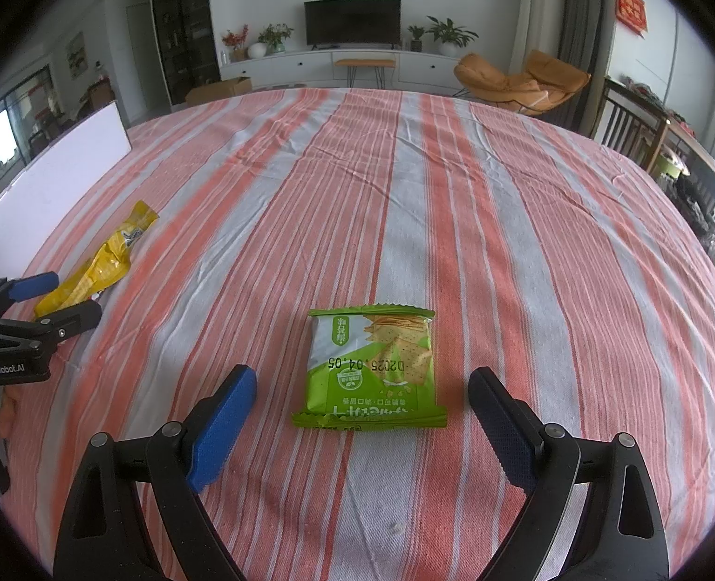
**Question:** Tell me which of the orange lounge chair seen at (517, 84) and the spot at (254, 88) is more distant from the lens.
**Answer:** the spot at (254, 88)

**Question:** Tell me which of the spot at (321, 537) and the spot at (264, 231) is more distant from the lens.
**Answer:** the spot at (264, 231)

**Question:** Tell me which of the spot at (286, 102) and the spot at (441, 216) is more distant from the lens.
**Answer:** the spot at (286, 102)

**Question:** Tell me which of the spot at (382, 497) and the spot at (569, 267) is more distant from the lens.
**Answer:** the spot at (569, 267)

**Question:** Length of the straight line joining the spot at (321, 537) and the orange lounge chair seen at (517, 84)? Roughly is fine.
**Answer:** 1.82 meters

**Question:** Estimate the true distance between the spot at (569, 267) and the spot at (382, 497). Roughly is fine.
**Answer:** 0.16 meters

